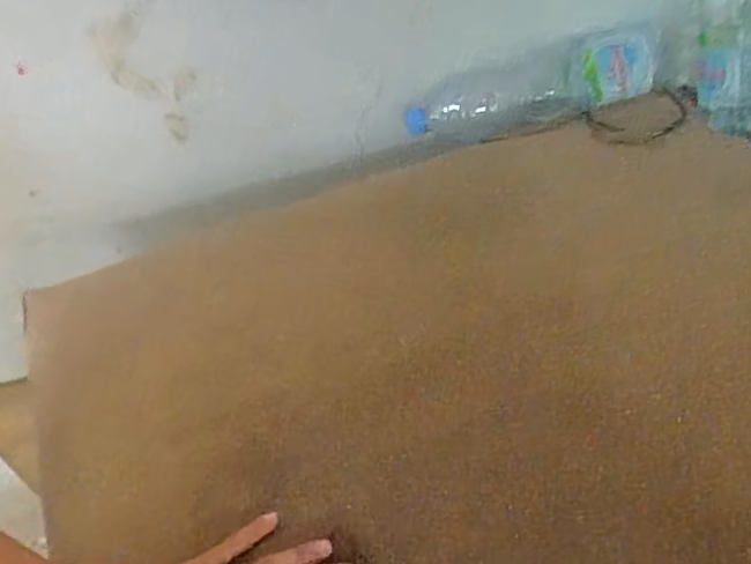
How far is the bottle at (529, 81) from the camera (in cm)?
83.5
